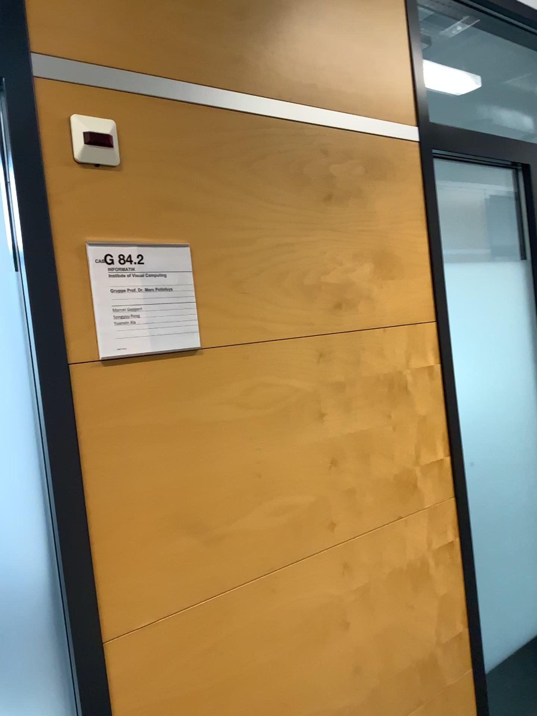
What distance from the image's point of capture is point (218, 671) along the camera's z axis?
1203 millimetres

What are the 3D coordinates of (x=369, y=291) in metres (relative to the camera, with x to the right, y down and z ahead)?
(0.26, -0.15, 1.53)

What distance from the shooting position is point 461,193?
4.57 m

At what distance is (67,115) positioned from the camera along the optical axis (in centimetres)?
106

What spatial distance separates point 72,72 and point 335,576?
1.20 m

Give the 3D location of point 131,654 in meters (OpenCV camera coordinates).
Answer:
(-0.25, 0.56, 1.09)

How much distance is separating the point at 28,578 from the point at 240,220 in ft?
2.64

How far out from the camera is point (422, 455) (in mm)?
1639

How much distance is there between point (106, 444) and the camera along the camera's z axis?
3.55 feet

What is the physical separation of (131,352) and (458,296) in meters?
1.15

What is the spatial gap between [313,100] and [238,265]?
0.48 m

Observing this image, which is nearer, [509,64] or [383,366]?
[383,366]

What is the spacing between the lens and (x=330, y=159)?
1.47 m

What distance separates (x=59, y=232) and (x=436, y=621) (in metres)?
1.40

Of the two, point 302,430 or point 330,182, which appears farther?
point 330,182

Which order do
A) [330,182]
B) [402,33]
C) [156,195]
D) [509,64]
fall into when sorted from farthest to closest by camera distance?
[509,64] → [402,33] → [330,182] → [156,195]

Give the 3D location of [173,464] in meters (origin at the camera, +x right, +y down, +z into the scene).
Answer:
(-0.18, 0.22, 1.16)

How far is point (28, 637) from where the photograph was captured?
101cm

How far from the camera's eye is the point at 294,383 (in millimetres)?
1364

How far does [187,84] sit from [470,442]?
1.32 m

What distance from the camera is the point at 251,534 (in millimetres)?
1275

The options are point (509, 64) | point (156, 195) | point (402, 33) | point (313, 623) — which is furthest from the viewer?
point (509, 64)

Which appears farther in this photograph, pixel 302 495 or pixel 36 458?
pixel 302 495
